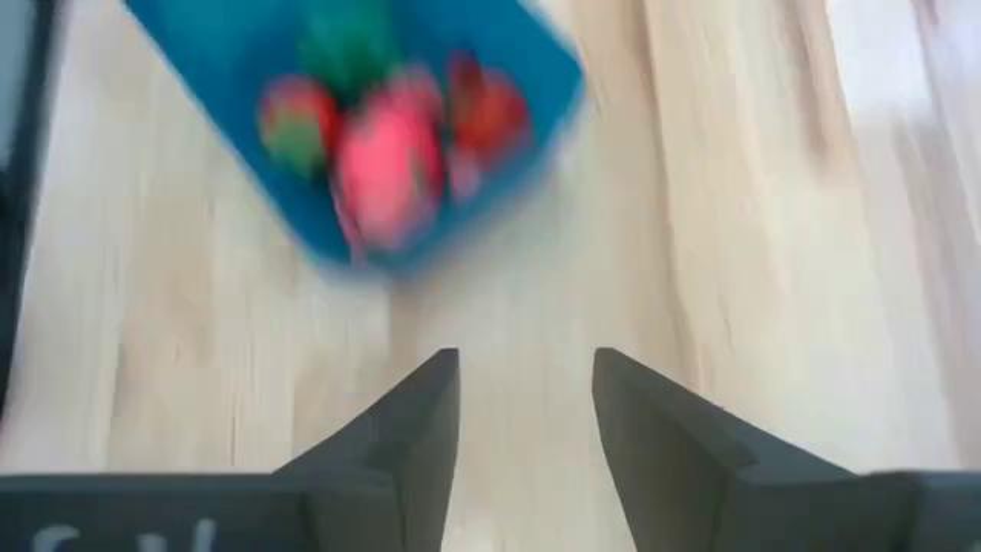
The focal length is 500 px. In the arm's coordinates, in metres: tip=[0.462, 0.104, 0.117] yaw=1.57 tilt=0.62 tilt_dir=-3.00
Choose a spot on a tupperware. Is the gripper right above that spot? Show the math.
Tupperware: pixel (402, 233)
Where the gripper would land: (537, 387)
Error right in the picture: about -0.053 m
Error up in the picture: about 0.059 m
Picture right, in the arm's axes = (cos(yaw), sin(yaw)) = (cos(1.57), sin(1.57)) = (0.001, 1.000)
Picture up, in the arm's axes = (-sin(yaw), cos(yaw)) = (-1.000, 0.001)
Move = error right * picture right + error up * picture up = -0.053 * (0.001, 1.000) + 0.059 * (-1.000, 0.001) = (-0.059, -0.053) m
Target = tip + move = (0.462, 0.104) + (-0.059, -0.053) = (0.403, 0.051) m
Distance to move = sqrt((-0.059)^2 + (-0.053)^2) = 0.079 m
Lined up (within 0.02 m)? 0.079 >= 0.02, so no
